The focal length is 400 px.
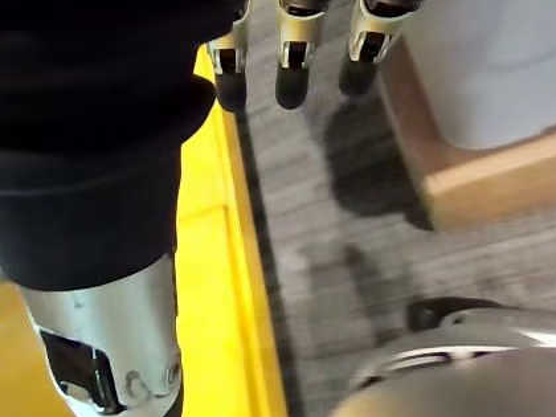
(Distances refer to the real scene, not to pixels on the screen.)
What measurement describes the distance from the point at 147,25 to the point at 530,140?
450mm

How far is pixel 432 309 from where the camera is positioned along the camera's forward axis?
58.2 centimetres

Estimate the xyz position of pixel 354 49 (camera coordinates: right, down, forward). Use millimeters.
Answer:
(23, -50, 128)

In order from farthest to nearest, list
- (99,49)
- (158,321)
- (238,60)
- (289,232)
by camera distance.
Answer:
(289,232)
(238,60)
(158,321)
(99,49)

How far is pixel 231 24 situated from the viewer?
0.060 metres

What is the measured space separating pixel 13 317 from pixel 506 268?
68.9 centimetres

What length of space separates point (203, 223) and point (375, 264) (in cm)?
27.5

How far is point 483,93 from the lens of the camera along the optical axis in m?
0.288

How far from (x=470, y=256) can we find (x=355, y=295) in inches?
6.42

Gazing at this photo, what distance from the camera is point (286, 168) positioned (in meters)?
0.710

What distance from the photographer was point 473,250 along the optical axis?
22.81 inches

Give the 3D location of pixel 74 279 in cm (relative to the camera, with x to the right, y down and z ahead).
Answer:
(-3.0, 1.1, 5.8)

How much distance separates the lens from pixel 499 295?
55.7 cm

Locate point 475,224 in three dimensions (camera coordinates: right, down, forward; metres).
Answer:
(0.268, 0.020, 0.588)

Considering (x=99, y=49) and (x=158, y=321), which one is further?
(x=158, y=321)

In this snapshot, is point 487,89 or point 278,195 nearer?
point 487,89

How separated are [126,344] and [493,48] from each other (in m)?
0.238

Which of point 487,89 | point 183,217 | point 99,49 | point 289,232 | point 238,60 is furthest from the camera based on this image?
point 289,232

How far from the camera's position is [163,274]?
0.222ft

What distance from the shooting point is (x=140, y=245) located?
6.1 cm

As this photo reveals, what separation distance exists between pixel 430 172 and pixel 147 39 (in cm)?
42.5

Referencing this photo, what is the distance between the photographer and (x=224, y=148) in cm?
52.8
